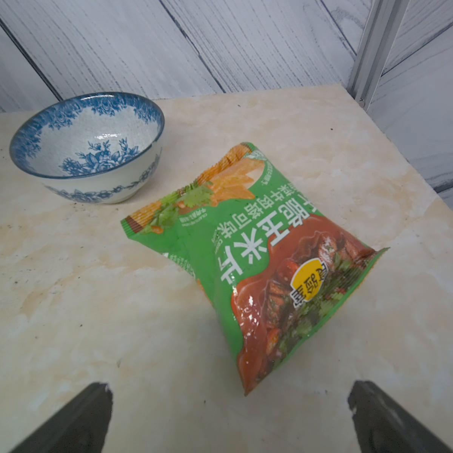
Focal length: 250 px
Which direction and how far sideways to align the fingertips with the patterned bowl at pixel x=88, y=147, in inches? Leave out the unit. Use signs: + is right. -6
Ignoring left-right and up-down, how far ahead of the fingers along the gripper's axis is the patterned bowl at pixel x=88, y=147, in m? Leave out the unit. 0.19
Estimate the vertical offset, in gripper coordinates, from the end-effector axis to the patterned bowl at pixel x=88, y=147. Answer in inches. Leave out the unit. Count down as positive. -2
